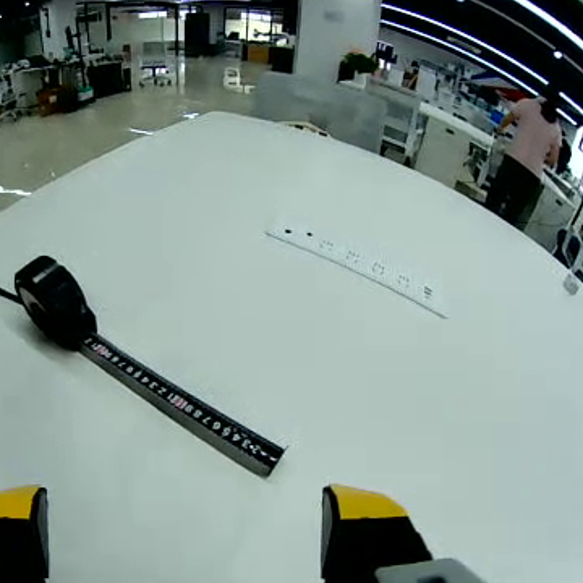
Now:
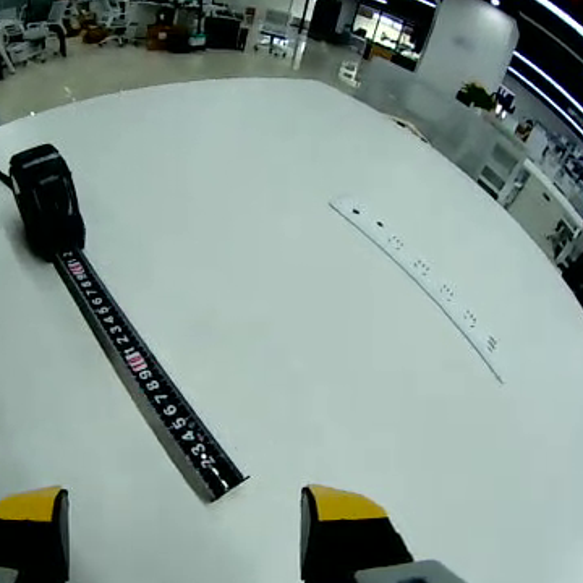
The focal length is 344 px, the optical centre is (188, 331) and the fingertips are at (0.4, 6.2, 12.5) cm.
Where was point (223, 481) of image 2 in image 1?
[271, 457]
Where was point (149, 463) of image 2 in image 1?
[210, 468]
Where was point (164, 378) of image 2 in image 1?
[203, 405]
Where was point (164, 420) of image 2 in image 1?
[216, 433]
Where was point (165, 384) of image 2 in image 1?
[206, 409]
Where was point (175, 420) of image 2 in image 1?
[223, 430]
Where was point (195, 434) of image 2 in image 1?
[240, 434]
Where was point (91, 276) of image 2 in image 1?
[115, 352]
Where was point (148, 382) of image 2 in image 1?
[193, 413]
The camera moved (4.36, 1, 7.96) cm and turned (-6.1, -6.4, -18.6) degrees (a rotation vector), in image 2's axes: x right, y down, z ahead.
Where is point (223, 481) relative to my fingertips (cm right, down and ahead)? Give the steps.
In image 1: (271, 457)
Lens distortion: small
With the camera's turn undone = (271, 457) rotated by (6.1, 6.4, 18.6) degrees = (269, 446)
Disparity in x = 269 - 223 = 46 px
Pixels from centre = 269 - 188 = 81 px
Depth = (focal length * move right - pixels from centre * move ahead) / disparity = (344 * 4.36 - 81 * 7.96) / 46 = (1499.84 - 644.76) / 46 = 855.08 / 46 = 18.6 cm
Right of the camera ~ 2.0 cm
Down from the camera ~ 8.8 cm
From the fingertips = (right, down, depth) - fingertips = (2.0, 8.8, 18.6) - (0.4, 6.2, 12.5) = (1.6, 2.6, 6.1) cm
Between the fingers? no
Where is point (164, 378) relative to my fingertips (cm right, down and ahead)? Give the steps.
In image 1: (203, 405)
Lens distortion: small
With the camera's turn undone = (203, 405) rotated by (6.1, 6.4, 18.6) degrees = (222, 375)
Disparity in x = 222 - 164 = 58 px
Pixels from centre = 222 - 188 = 34 px
Depth = (focal length * move right - pixels from centre * move ahead) / disparity = (344 * 4.36 - 34 * 7.96) / 58 = (1499.84 - 270.64) / 58 = 1229.2 / 58 = 21.2 cm
Right of the camera = (x - centre x) * depth / focal length = (164 - 188) * 21.2 / 344 = -1.5 cm
Down from the camera = (y - centre y) * depth / focal length = (378 - 331) * 21.2 / 344 = 2.9 cm
From the fingertips = (right, down, depth) - fingertips = (-1.5, 2.9, 21.2) - (0.4, 6.2, 12.5) = (-1.9, -3.3, 8.7) cm
Between the fingers? no
